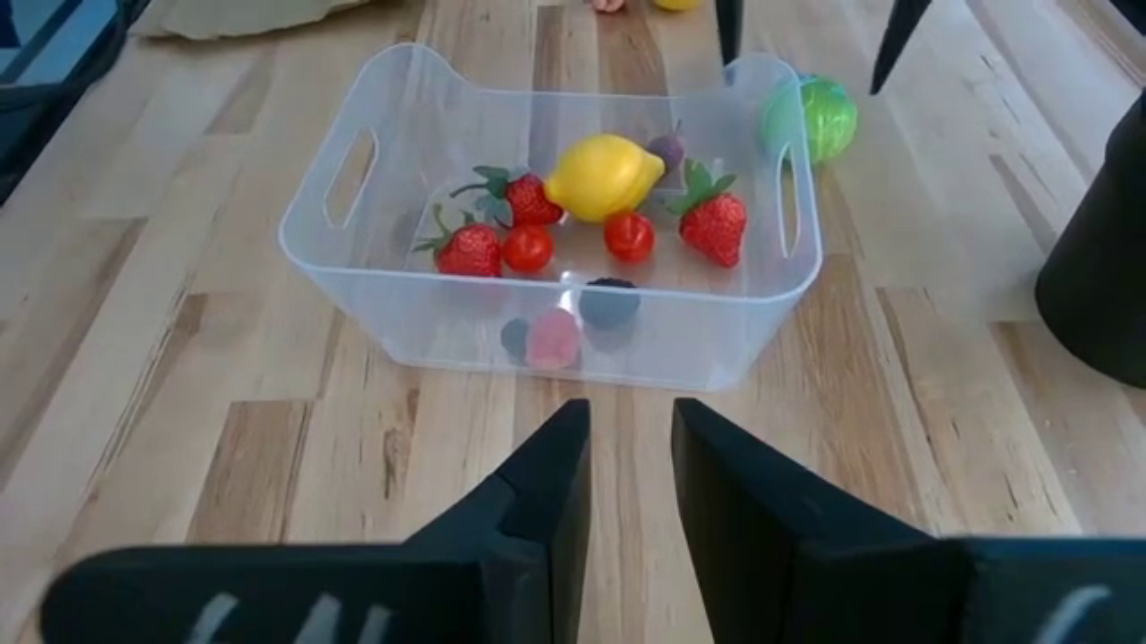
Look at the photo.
The yellow lemon at (598,185) — how wide is it in reality, in centimeters? Answer in a sentence.
Answer:
I'd estimate 4.3 centimetres.
the depth at the strawberry at (709,208), in centimeters? Answer in a sentence.
Answer:
Its depth is about 28.4 centimetres.
How distant is the strawberry at (709,208) from the yellow lemon at (598,185), in centimeters? Tell me briefly.
Answer:
Close to 5.5 centimetres.
